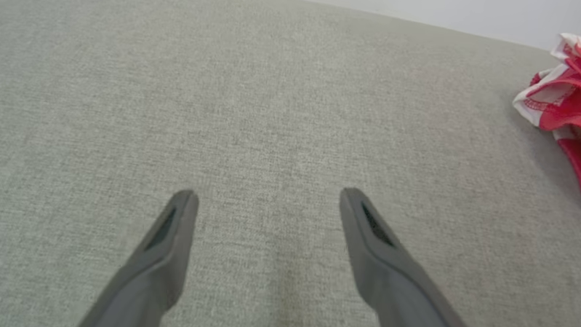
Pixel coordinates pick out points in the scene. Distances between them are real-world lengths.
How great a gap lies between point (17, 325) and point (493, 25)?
76.6 centimetres

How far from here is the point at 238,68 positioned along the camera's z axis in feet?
0.755

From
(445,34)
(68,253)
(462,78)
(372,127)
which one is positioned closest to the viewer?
(68,253)

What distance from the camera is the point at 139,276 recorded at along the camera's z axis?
7.0 centimetres

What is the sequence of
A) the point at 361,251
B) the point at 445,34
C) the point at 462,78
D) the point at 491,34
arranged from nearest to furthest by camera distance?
the point at 361,251 → the point at 462,78 → the point at 445,34 → the point at 491,34

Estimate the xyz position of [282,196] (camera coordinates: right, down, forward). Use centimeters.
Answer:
(-0.4, 1.5, 16.6)

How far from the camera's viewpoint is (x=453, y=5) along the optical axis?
2.065 feet

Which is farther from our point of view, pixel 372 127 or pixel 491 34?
pixel 491 34

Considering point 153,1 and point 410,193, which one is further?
point 153,1

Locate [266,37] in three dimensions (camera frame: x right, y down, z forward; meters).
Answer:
(-0.019, -0.096, 0.270)

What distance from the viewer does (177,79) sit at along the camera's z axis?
0.211m

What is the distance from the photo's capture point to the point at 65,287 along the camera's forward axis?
0.409 feet

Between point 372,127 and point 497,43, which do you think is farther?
point 497,43

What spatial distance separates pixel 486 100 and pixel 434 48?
8.0cm

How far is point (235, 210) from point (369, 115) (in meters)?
0.106

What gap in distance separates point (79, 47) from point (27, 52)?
31mm

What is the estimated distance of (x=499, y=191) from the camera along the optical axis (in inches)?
7.73

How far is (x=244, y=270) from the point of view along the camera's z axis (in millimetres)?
141

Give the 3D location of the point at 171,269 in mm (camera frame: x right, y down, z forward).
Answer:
(-26, 23, 76)

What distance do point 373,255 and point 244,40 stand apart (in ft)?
0.721

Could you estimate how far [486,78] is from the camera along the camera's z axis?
0.288 meters

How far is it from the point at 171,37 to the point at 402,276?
233 millimetres

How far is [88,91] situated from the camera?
7.53 inches
